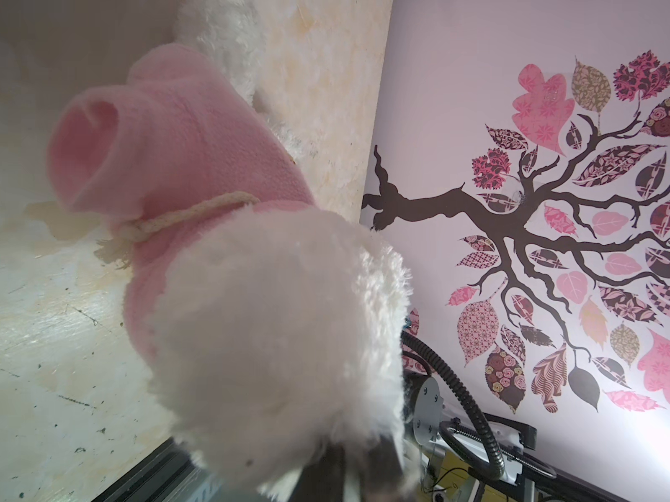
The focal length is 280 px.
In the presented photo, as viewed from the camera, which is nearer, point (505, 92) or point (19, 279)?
point (19, 279)

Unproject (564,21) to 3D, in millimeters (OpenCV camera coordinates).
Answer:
(457, -427, 518)

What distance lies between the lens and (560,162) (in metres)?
0.557

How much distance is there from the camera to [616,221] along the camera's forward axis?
533mm

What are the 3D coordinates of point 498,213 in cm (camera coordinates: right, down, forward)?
(37.3, -8.0, 62.1)

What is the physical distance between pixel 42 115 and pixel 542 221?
74.7cm

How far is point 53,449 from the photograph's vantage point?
8.16 inches

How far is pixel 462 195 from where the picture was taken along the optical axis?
64.6cm

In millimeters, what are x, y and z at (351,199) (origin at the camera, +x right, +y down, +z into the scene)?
(39, -107, 612)

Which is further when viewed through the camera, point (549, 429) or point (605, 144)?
point (549, 429)

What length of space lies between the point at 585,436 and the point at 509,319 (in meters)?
0.286

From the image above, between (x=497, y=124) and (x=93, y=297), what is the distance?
71.8 cm

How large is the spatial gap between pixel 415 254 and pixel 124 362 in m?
0.615

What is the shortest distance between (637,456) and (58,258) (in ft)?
3.264

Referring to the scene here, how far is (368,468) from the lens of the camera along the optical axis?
0.214ft

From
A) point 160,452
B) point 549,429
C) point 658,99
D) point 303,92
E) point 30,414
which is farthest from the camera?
point 549,429

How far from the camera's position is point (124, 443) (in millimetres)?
255

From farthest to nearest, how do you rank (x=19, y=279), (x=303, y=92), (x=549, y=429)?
(x=549, y=429) → (x=303, y=92) → (x=19, y=279)

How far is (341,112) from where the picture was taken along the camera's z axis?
1.579 feet

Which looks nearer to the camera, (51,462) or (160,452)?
(51,462)

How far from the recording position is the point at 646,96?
0.485 m

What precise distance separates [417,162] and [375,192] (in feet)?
0.410

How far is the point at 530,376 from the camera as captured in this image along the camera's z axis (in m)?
0.646
